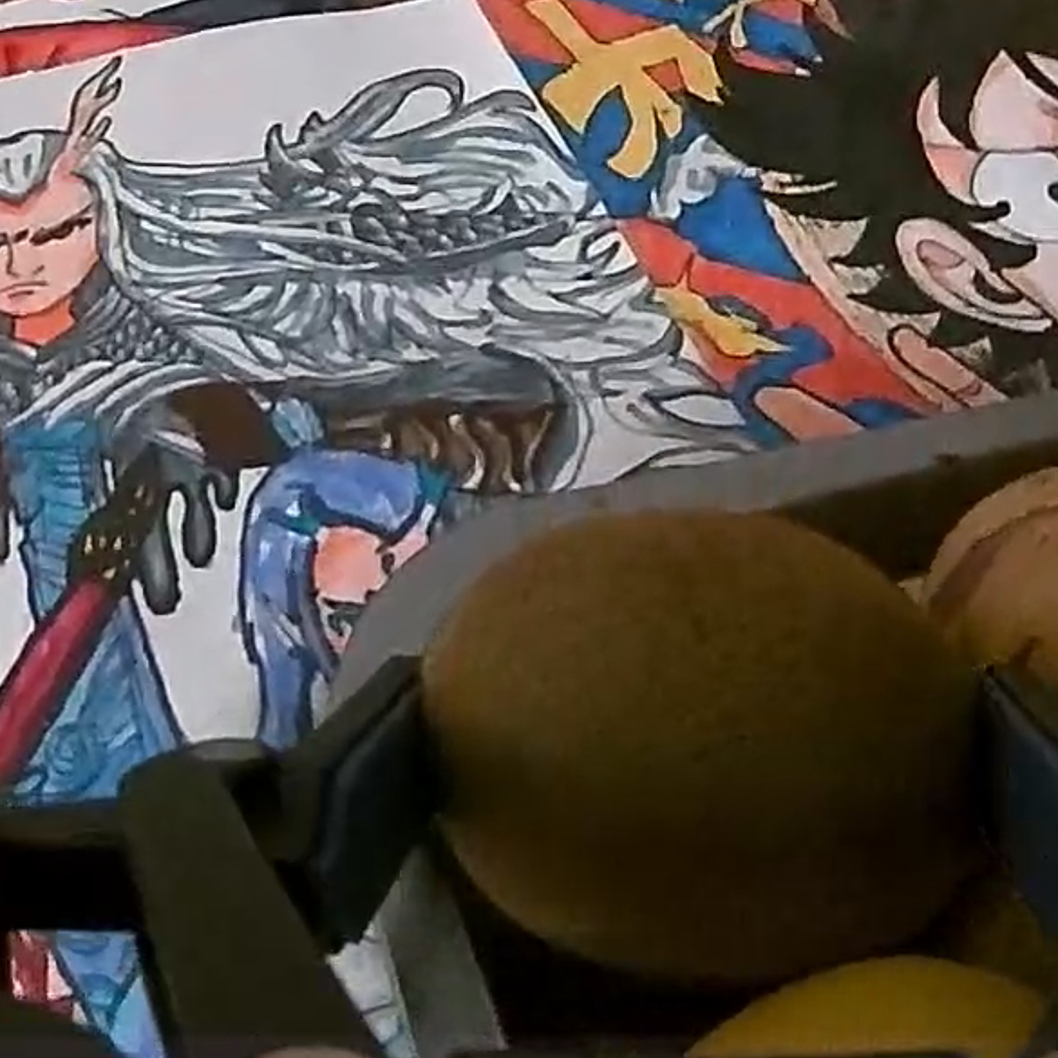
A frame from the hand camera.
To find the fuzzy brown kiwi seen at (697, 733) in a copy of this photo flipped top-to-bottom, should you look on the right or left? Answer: Right.
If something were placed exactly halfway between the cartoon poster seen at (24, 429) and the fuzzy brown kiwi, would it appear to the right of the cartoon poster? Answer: Yes.
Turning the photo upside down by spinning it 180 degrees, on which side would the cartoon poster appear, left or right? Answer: Right.
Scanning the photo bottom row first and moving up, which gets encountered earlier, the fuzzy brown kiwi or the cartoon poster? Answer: The fuzzy brown kiwi.
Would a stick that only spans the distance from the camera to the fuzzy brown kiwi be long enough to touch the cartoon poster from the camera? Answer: No.
